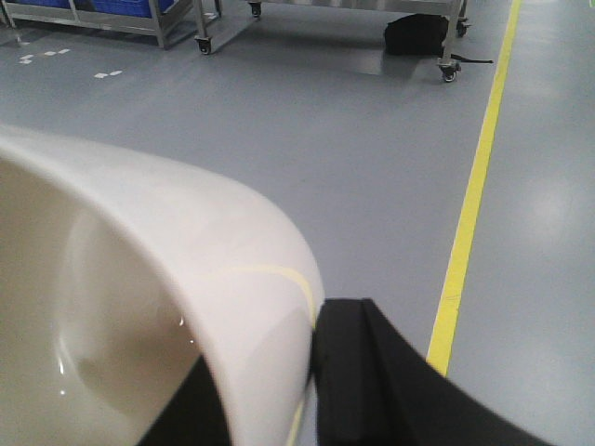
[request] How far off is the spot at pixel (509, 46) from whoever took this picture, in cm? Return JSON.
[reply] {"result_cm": 263.3}
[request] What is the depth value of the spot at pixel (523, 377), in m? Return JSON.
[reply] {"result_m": 1.114}
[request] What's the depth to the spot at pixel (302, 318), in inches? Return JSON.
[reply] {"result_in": 4.1}
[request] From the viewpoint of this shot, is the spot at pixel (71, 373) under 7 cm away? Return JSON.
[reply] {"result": false}
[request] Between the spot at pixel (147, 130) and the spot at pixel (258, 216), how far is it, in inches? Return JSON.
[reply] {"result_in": 82.8}
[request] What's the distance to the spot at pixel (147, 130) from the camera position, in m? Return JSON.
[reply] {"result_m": 2.086}
